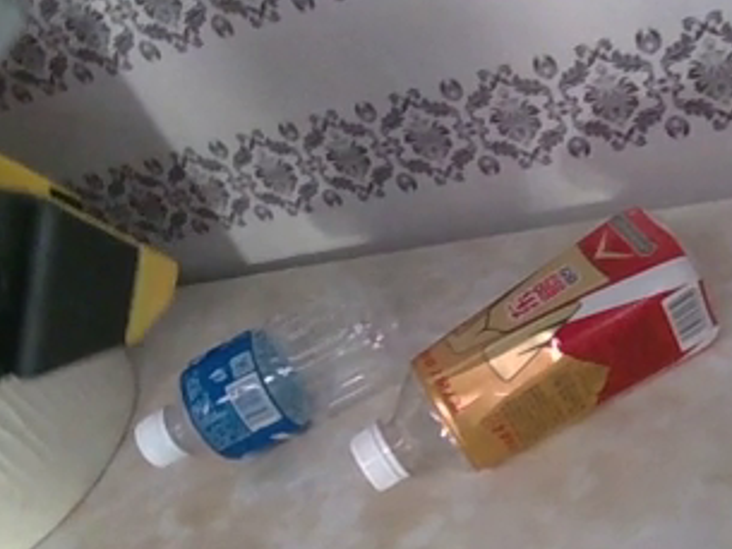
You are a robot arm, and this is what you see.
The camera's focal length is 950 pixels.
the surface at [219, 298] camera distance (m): 0.716
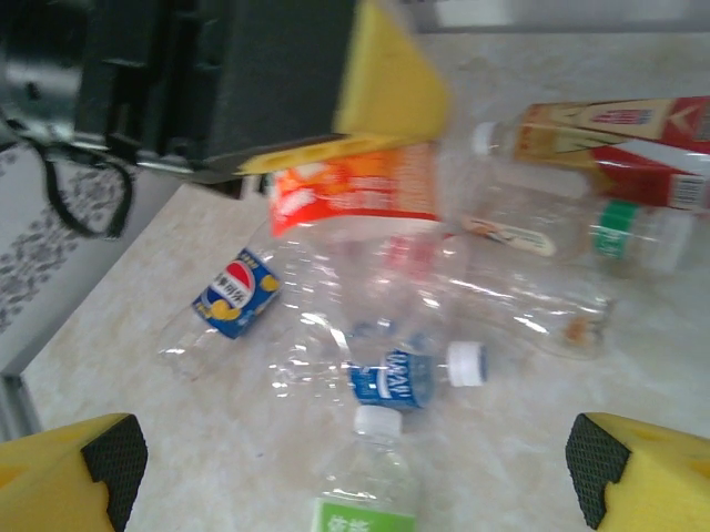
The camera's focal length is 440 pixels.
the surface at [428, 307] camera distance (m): 0.371
